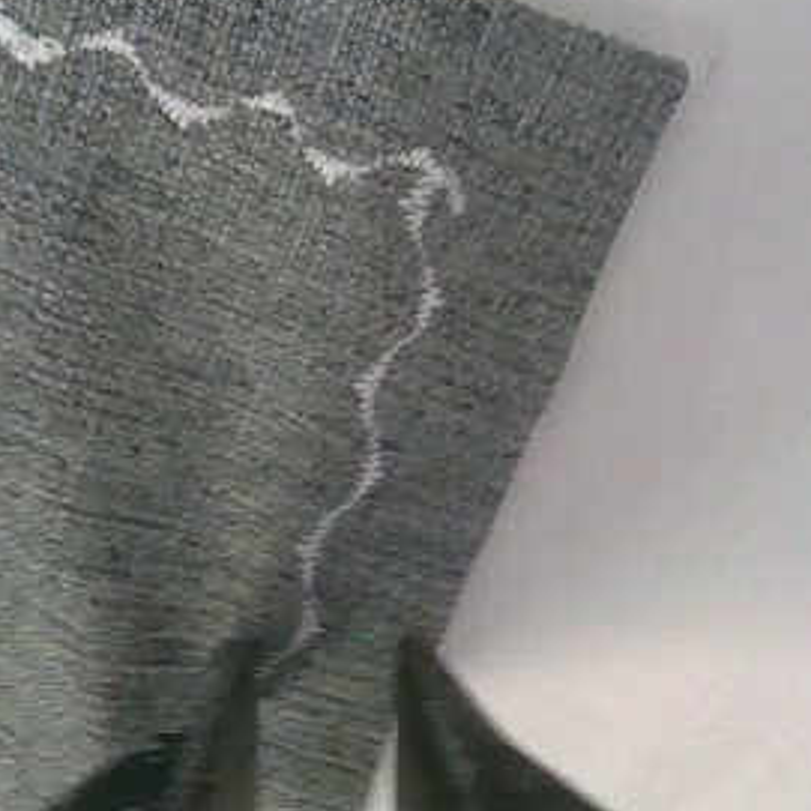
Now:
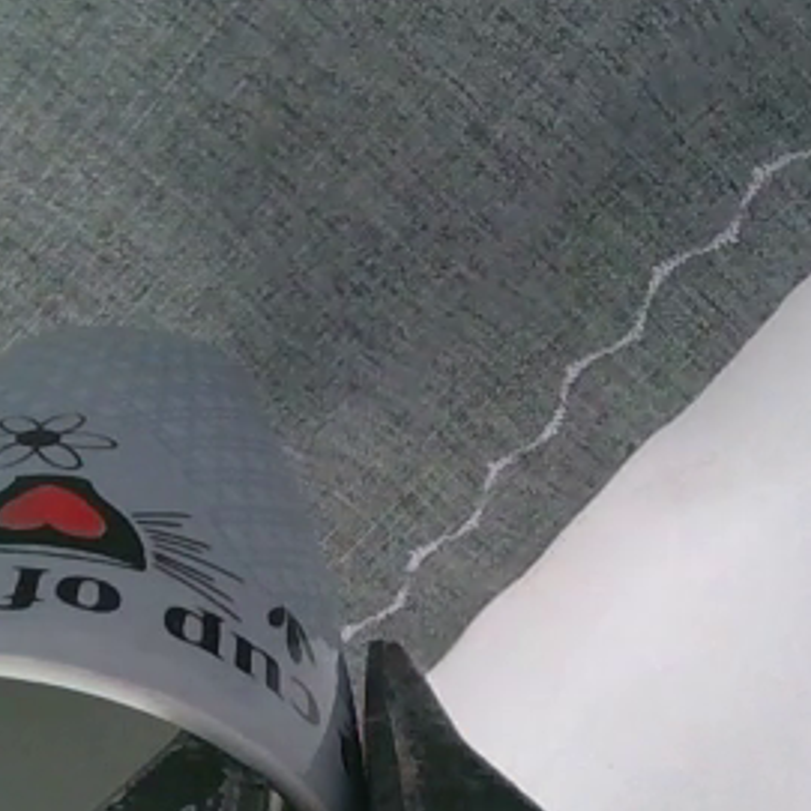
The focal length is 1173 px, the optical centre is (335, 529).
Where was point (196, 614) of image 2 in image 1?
moved
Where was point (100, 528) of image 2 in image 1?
moved
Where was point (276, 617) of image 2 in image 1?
moved
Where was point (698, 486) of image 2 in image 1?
out of view
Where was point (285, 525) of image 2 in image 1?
moved
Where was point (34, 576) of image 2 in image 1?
moved
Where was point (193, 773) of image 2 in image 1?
on the gripper
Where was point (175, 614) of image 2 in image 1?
moved
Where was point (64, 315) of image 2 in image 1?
out of view
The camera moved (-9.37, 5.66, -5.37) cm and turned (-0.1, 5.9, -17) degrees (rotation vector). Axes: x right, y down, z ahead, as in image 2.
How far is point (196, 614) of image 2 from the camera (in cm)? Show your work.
In image 1: it moved, so can't triangulate
Estimated depth ~ 10.8 cm
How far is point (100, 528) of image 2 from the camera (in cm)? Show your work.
In image 1: it moved, so can't triangulate
Estimated depth ~ 11.1 cm
